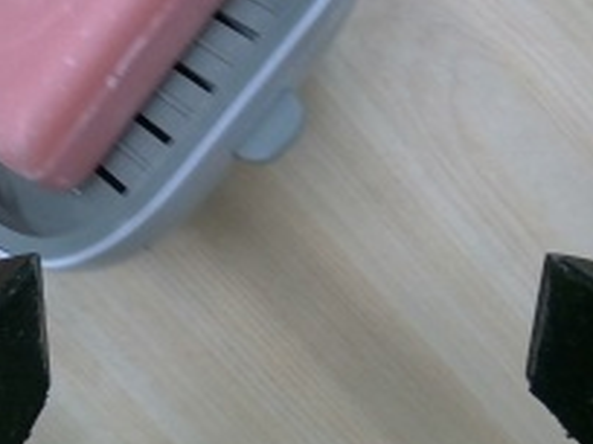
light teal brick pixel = no light teal brick in this image
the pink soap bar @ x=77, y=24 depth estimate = 5.5 inches
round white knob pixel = not in this picture
